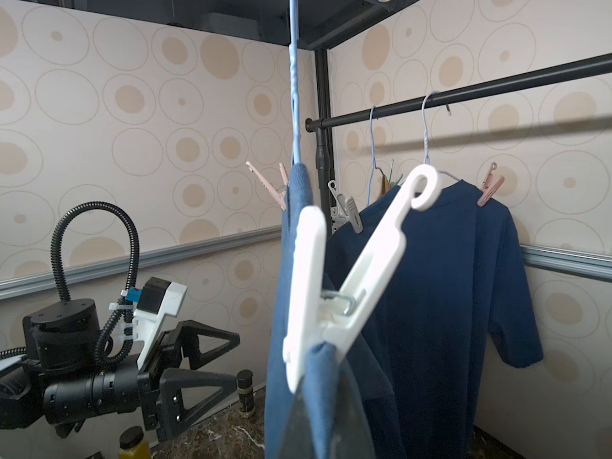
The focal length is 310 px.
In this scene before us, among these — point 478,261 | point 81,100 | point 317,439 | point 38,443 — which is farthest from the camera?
point 38,443

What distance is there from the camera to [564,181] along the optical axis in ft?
1.676

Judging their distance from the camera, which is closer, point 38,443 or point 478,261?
point 478,261

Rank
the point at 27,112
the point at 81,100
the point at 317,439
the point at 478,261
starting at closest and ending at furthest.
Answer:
the point at 317,439
the point at 478,261
the point at 27,112
the point at 81,100

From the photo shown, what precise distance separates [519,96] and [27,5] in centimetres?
95.4

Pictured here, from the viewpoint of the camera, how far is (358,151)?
0.922 metres

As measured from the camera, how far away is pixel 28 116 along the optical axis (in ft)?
2.062

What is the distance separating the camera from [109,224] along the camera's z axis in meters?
0.730

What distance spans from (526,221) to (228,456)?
79.7 cm

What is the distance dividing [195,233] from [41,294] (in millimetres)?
325

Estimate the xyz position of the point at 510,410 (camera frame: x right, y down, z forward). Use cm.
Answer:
(46.1, 37.7, 68.2)

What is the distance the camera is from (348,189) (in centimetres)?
99.5

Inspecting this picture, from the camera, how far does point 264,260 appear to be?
0.962 metres

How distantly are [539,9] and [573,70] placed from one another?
0.915 ft

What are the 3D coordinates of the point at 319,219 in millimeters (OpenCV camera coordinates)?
(4, -3, 80)

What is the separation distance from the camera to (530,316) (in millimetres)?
570

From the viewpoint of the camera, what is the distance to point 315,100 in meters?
0.992

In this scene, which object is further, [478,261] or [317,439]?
[478,261]

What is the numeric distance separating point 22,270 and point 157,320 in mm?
492

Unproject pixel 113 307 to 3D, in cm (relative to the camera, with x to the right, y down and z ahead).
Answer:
(-21.5, 8.0, 36.4)

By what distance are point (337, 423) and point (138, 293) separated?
36.1 cm

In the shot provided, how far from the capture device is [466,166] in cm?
65.3

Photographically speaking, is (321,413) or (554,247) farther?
(554,247)
